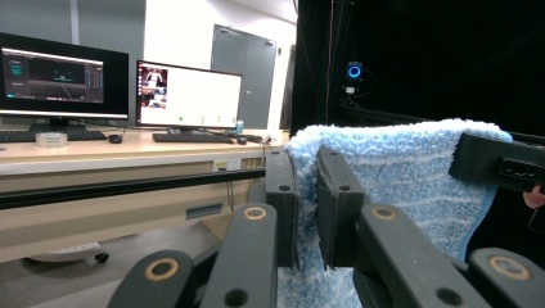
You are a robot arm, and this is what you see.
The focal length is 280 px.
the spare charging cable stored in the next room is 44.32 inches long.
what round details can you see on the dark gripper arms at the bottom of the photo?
they have gold-coloured rings set into the dark surface.
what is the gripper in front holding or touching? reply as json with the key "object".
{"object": "fluffy light-blue towel"}
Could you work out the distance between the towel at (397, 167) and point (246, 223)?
99 millimetres
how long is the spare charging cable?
44.32 inches
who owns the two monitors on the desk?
i can't tell who owns them from the photo.
